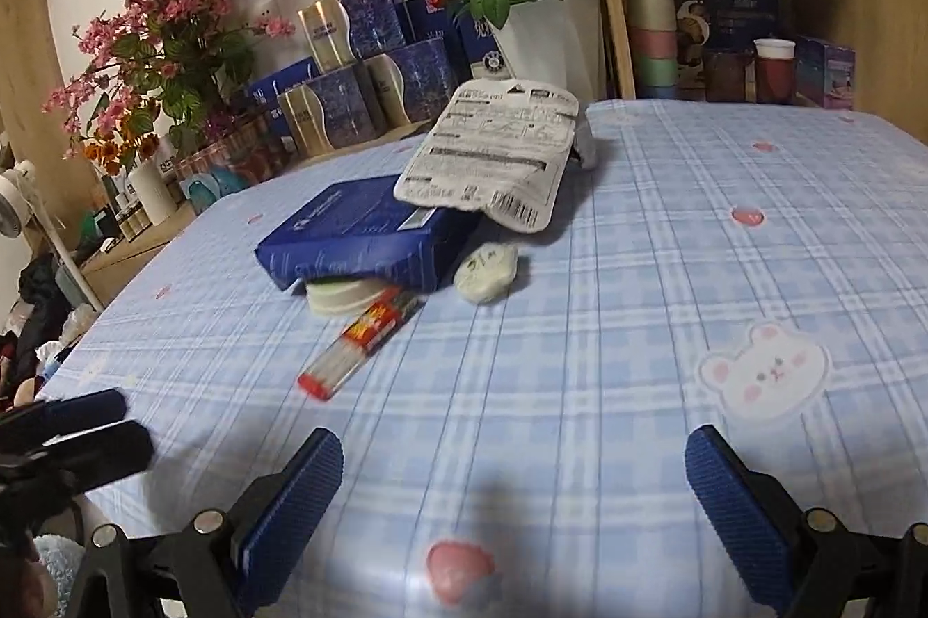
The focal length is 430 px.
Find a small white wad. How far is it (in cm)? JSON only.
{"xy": [488, 270], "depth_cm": 24.1}
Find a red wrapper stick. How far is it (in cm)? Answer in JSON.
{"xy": [359, 340], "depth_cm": 22.5}
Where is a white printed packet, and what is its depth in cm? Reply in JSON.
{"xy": [494, 145], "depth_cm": 29.4}
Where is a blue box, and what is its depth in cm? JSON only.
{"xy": [369, 232], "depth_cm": 25.3}
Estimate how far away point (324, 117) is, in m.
0.76
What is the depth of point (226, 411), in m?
0.21
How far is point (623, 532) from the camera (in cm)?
13.0
